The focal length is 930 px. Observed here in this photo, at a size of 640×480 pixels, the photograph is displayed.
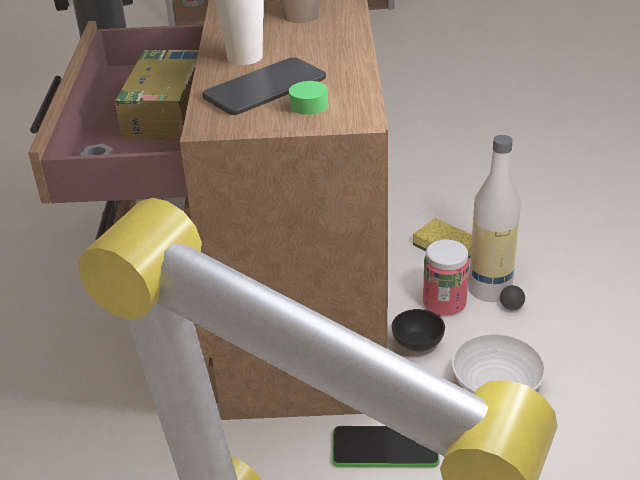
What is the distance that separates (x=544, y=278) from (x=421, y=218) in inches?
11.13

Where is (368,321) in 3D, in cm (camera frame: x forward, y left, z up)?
(129.3, -6.8, -11.4)

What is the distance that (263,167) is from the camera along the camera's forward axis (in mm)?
1141

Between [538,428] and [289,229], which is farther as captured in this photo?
[289,229]

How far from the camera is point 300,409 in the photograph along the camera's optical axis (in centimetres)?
139.3

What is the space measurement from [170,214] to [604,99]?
5.027 ft

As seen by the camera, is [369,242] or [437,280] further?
[437,280]

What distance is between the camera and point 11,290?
168.1cm

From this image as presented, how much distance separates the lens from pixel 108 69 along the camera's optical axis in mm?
1503

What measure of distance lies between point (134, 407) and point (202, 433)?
1.485ft

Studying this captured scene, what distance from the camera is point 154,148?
1291mm

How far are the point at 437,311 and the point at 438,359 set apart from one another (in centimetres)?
10.5

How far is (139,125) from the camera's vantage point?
130.1cm

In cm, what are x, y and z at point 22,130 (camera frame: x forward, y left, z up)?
(216.8, 69.7, 25.7)

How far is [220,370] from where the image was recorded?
4.404 ft

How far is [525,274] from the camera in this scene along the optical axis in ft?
5.436

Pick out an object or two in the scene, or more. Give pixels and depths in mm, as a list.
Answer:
- phone (261, 85): 1214 mm
- jar (445, 277): 1520 mm
